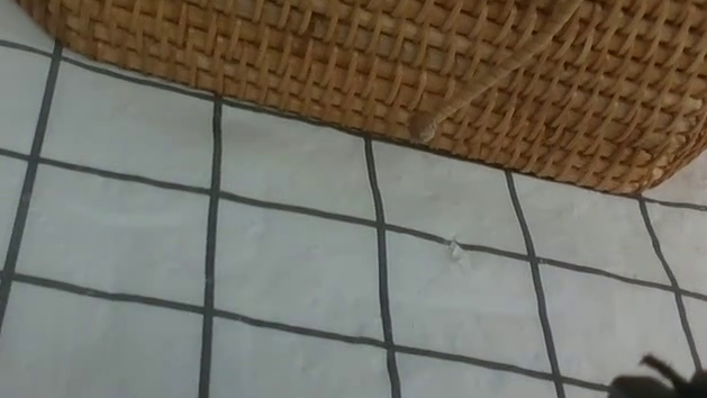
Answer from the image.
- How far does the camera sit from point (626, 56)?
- 28.9cm
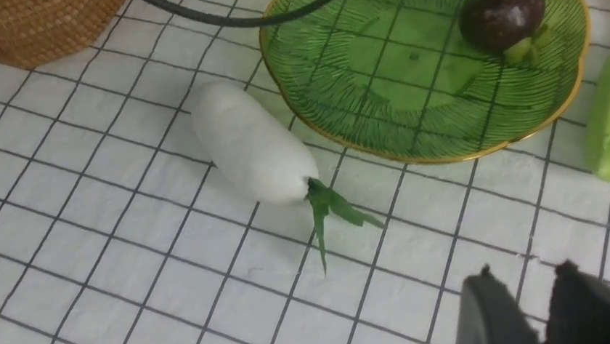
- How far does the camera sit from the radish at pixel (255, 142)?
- 45.7cm
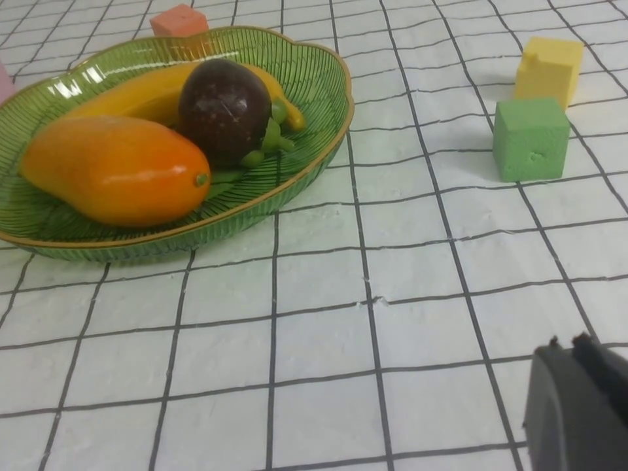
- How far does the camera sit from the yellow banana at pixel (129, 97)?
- 39.5cm
